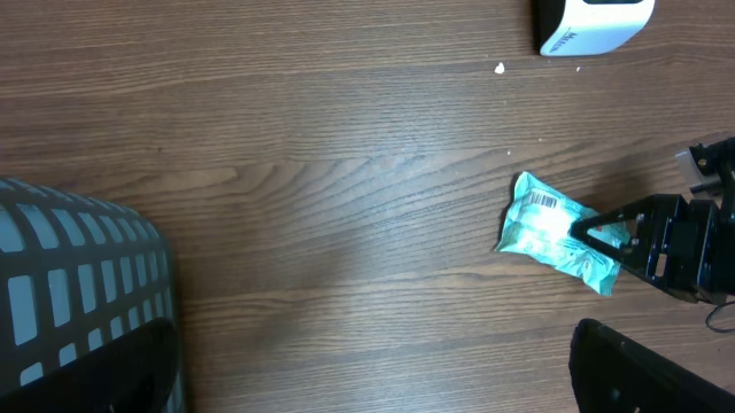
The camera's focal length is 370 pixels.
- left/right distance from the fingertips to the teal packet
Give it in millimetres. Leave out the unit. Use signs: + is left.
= -173
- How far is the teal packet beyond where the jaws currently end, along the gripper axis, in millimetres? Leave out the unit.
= 260
